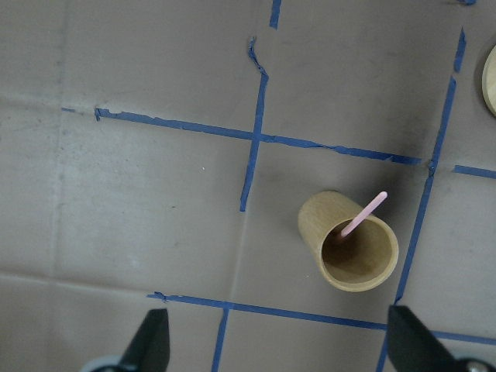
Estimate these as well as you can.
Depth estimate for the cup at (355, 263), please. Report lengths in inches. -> The depth is 16 in.
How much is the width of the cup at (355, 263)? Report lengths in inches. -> The cup at (355, 263): about 3 in.
